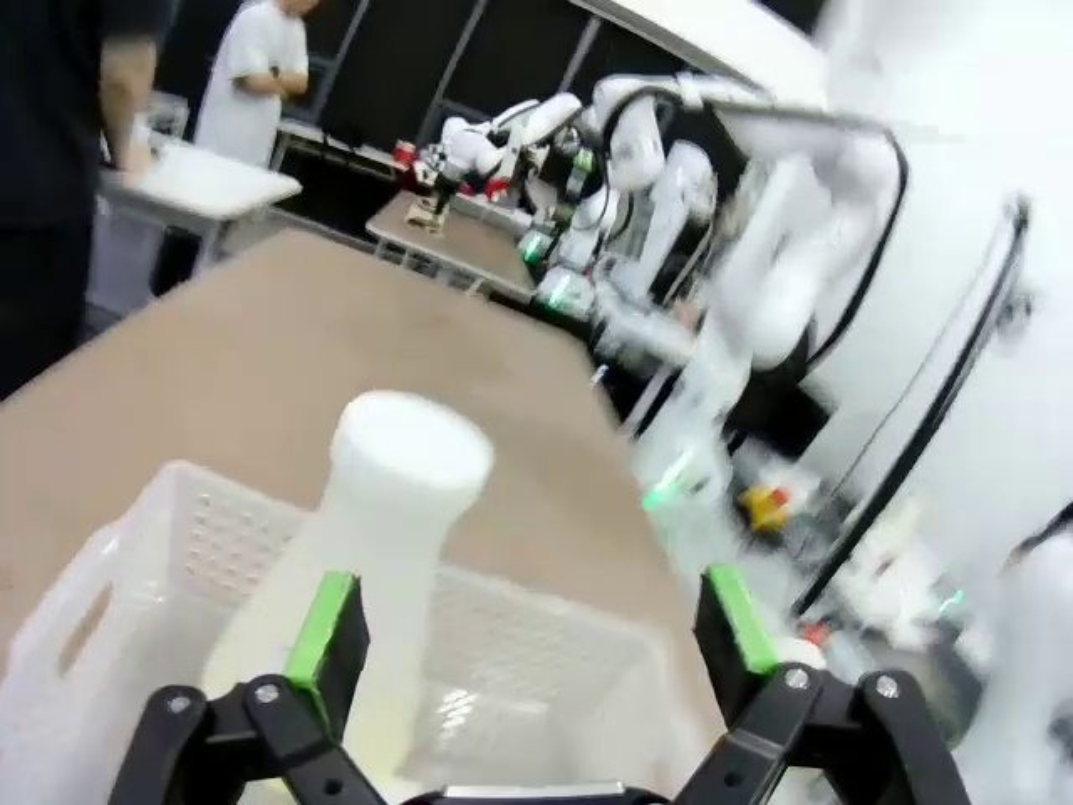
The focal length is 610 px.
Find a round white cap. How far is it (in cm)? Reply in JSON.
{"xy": [411, 453], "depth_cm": 18.8}
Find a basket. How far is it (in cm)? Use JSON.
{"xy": [567, 695], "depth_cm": 33.3}
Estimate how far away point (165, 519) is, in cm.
26.3
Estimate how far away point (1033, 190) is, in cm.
213.6
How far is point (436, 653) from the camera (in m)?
0.32
